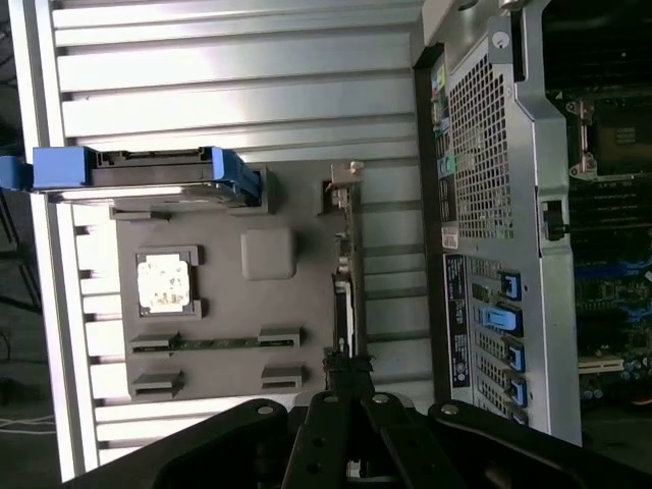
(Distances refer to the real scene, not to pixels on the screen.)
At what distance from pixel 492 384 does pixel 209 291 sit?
0.816 feet

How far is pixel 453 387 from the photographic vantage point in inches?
13.97

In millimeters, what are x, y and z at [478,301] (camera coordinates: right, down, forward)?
(128, 43, 333)

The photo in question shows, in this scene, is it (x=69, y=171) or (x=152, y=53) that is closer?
(x=69, y=171)

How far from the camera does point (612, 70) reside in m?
0.340

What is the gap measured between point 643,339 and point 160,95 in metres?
0.485

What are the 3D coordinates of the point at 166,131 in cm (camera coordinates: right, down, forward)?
(-14.3, -10.6, 36.0)

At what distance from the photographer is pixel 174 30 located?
1.163ft

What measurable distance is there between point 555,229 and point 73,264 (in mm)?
381

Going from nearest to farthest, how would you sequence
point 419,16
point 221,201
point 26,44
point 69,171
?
1. point 69,171
2. point 221,201
3. point 419,16
4. point 26,44

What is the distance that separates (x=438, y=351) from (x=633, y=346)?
175mm

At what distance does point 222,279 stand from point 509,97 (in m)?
0.263

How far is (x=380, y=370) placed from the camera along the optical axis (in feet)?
1.215

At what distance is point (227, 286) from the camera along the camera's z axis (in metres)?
0.359

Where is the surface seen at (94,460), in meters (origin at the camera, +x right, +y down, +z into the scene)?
(-0.216, 0.198, 0.371)

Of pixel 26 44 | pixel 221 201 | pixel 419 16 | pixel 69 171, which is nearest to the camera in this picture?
pixel 69 171

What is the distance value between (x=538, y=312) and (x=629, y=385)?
0.231 metres

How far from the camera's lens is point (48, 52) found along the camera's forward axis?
353 millimetres

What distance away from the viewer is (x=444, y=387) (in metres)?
0.356

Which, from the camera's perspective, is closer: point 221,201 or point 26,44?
point 221,201

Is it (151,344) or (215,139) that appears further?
(215,139)

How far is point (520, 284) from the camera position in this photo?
21.9cm

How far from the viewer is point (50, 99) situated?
0.355 m
